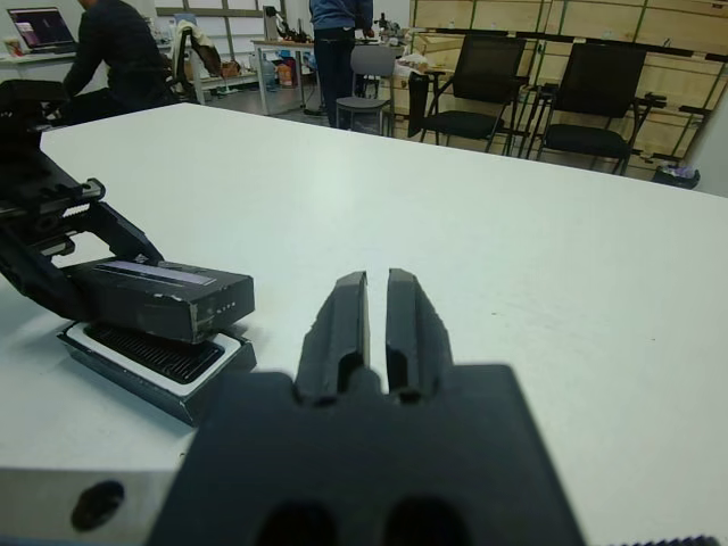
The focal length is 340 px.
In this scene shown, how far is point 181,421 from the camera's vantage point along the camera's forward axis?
180 millimetres

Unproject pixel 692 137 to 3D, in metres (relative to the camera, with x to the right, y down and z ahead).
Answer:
(1.954, -0.957, 2.024)

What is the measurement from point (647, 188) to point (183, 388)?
23.87 inches

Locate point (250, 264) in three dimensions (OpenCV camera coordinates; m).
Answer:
(-0.110, -0.024, 0.299)

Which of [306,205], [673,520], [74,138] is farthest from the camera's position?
[74,138]

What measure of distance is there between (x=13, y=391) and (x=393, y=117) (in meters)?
2.91

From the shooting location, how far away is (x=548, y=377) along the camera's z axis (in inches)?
8.32

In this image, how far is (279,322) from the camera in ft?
0.80

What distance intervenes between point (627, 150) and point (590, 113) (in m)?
0.38

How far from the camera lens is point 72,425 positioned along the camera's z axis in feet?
0.57

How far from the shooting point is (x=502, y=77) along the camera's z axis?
7.244ft

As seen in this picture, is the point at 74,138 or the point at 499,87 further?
the point at 499,87

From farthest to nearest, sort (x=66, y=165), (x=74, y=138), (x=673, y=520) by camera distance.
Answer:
1. (x=74, y=138)
2. (x=66, y=165)
3. (x=673, y=520)

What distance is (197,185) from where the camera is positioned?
43.3 cm

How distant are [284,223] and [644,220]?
0.41 metres

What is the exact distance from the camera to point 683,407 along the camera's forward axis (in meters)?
0.20

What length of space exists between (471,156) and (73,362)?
0.57 metres

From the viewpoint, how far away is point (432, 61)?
2630 mm

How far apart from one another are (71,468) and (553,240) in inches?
15.92

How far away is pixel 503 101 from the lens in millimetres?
2231

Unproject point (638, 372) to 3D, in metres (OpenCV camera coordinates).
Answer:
(0.170, 0.052, 0.216)

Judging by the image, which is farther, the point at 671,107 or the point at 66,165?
the point at 671,107

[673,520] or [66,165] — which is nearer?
[673,520]
